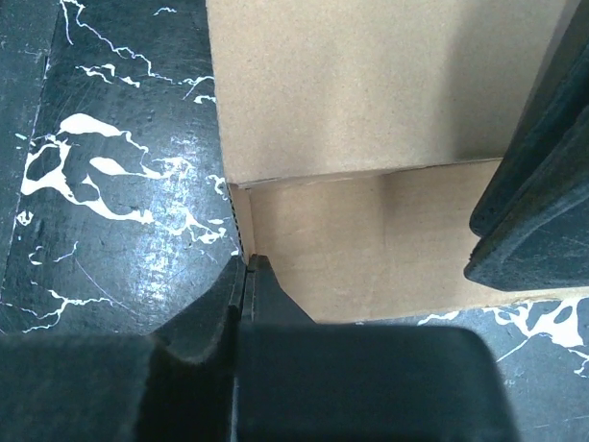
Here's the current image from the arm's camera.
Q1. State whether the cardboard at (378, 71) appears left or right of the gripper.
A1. right

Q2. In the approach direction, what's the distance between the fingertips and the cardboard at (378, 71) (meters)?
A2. roughly 0.019 m

